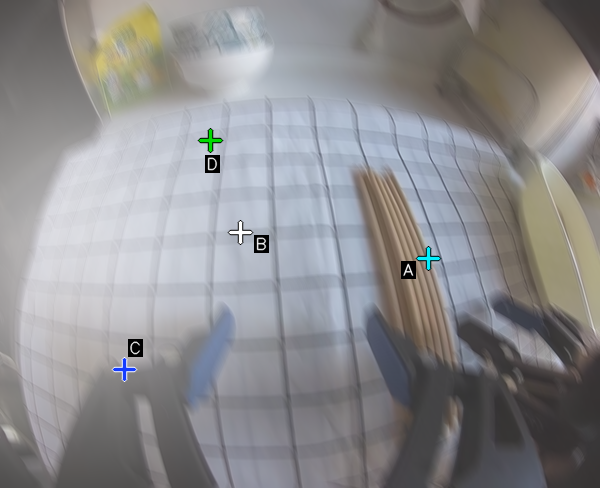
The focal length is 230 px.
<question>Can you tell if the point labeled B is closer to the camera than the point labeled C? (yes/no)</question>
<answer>no</answer>
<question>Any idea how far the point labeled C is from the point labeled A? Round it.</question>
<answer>roughly 21 cm</answer>
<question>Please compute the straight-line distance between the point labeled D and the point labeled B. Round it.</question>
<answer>roughly 11 cm</answer>
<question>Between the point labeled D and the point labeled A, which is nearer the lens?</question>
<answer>the point labeled A</answer>
